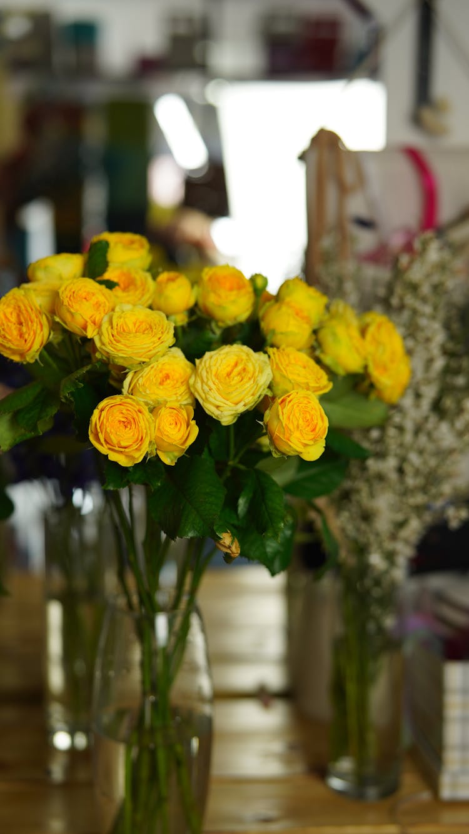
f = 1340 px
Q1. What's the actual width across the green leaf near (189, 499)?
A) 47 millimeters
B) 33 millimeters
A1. A) 47 millimeters

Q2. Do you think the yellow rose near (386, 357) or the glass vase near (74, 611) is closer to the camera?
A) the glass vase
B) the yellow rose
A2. B) the yellow rose

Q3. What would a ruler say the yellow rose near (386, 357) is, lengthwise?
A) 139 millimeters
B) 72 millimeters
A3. B) 72 millimeters

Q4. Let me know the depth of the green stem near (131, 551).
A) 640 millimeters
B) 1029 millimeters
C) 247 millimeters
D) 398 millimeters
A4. B) 1029 millimeters

